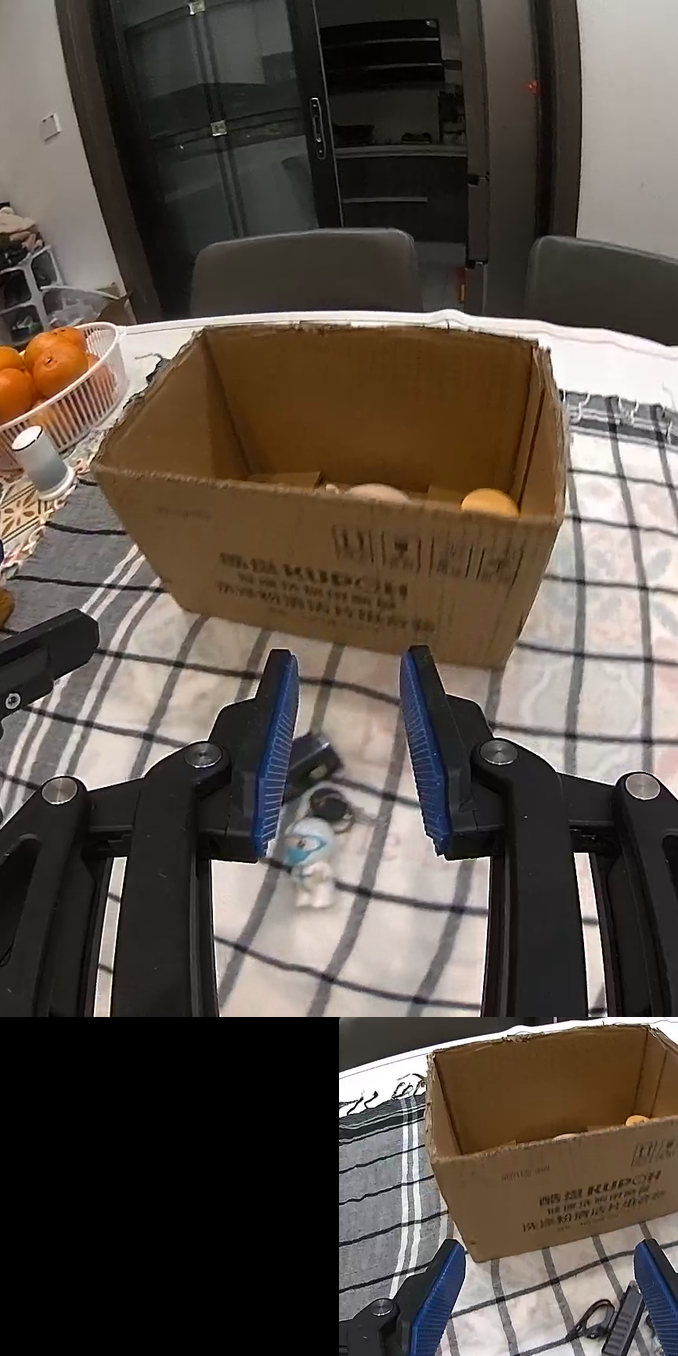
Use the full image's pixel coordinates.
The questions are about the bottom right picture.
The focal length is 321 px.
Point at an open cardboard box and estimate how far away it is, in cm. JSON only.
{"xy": [579, 1174], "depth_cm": 22.4}
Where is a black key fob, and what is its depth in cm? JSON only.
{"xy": [624, 1322], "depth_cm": 22.8}
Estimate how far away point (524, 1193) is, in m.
0.224
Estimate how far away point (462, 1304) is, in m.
0.264
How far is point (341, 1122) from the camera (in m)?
0.447
